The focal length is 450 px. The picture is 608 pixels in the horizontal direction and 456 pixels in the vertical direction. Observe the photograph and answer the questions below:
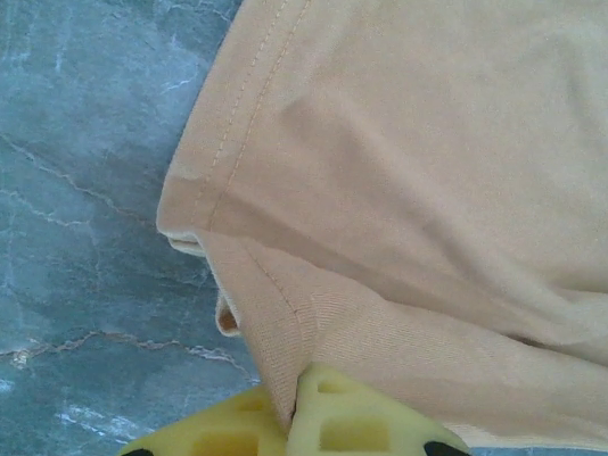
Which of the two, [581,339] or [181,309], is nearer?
[181,309]

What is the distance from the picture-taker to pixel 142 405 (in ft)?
0.43

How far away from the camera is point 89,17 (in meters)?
0.12

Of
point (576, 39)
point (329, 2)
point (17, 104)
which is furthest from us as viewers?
point (576, 39)

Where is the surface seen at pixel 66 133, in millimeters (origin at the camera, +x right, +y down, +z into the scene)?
(-64, -25, 117)

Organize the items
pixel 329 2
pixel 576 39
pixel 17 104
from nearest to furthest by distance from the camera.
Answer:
pixel 17 104 < pixel 329 2 < pixel 576 39

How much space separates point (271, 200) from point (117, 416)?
0.258 feet

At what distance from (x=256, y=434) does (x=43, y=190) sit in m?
0.09

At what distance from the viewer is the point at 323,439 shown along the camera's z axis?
0.07 metres

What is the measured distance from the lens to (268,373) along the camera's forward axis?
0.08m

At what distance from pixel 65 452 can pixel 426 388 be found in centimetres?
11.8

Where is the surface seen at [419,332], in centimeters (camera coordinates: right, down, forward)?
(3.9, 3.5, 15.3)

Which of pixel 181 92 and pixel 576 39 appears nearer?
pixel 181 92

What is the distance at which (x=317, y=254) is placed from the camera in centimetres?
14.3

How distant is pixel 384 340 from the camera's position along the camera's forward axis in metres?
0.14

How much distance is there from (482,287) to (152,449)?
13.3 centimetres

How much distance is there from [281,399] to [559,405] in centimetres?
15.8

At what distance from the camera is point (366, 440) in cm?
7.1

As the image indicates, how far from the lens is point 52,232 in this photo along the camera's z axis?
0.387 ft

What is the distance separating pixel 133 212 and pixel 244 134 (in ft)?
0.13

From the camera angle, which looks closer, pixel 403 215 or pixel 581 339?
pixel 403 215

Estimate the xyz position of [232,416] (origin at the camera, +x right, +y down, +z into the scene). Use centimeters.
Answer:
(-1.2, 3.1, 7.2)

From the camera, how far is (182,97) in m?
0.13
